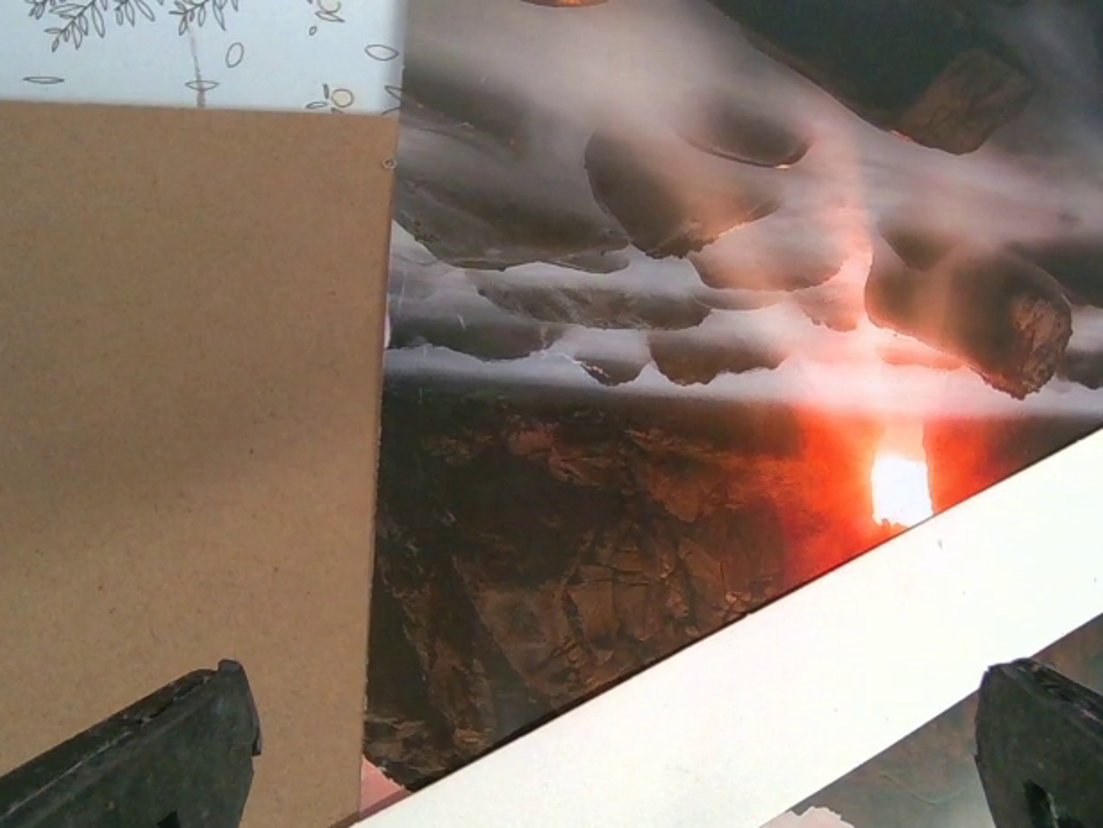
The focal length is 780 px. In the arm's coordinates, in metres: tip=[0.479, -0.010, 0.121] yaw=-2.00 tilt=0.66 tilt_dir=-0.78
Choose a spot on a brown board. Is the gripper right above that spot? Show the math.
Brown board: at (120, 449)
Where the gripper would land: (508, 634)
Error right in the picture ≈ -0.093 m
Error up in the picture ≈ 0.044 m
Picture right, in the arm's axes = (cos(yaw), sin(yaw)) = (cos(-2.00), sin(-2.00)) = (-0.416, -0.909)
Picture up, in the arm's axes = (-sin(yaw), cos(yaw)) = (0.909, -0.416)
Move = error right · picture right + error up · picture up = -0.093 · (-0.416, -0.909) + 0.044 · (0.909, -0.416) = (0.079, 0.066) m
New position = tip + move = (0.479, -0.010) + (0.079, 0.066) = (0.558, 0.056) m
Length of the move = √(0.079² + 0.066²) = 0.103 m
Lined up (within 0.02 m)? 0.103 ≥ 0.02, so no
